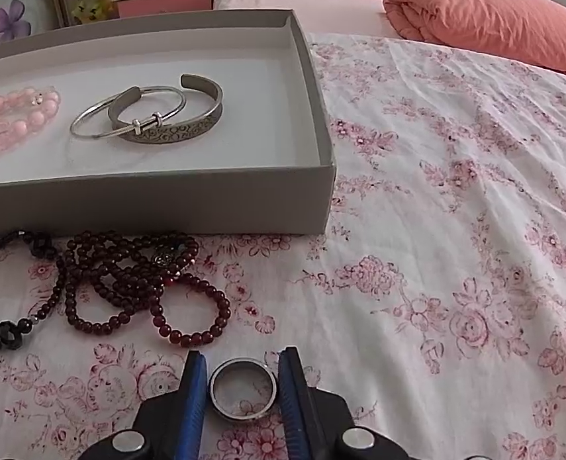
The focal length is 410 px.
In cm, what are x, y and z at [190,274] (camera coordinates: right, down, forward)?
(-3.3, 1.6, 14.5)

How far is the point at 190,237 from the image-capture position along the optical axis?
15.4cm

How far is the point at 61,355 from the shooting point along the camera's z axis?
122 mm

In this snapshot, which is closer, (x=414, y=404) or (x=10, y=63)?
(x=414, y=404)

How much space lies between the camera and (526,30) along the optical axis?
866 mm

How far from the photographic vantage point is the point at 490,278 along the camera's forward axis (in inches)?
6.05

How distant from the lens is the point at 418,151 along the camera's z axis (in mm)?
211

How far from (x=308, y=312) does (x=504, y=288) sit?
84 mm

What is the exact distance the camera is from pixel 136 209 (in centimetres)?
14.6

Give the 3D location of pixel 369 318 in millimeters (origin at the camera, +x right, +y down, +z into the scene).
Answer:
(31, 30, 139)

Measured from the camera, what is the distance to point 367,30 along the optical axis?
1169 millimetres

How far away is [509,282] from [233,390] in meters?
0.120

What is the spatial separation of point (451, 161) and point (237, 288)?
13.7 cm

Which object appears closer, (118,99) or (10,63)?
(118,99)

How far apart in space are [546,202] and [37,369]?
0.823 feet

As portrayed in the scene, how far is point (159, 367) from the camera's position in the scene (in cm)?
12.2

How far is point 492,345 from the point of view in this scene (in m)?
0.132

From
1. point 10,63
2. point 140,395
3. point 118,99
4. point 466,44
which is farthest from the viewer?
point 466,44

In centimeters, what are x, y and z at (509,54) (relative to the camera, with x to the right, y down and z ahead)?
(61.0, -47.2, 89.6)

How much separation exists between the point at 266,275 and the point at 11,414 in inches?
4.15

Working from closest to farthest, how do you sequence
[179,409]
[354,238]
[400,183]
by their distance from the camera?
1. [179,409]
2. [354,238]
3. [400,183]

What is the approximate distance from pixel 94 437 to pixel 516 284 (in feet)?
0.553

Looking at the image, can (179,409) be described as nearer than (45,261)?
Yes
